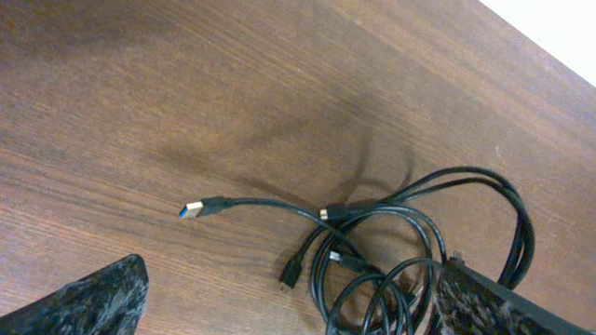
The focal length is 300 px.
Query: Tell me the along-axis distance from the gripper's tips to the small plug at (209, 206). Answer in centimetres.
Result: about 12.9 cm
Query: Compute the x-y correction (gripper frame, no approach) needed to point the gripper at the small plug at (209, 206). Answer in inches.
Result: left by 2.7 in and down by 2.3 in
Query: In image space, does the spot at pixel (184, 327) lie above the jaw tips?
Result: no
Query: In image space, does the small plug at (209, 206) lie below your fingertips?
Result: no
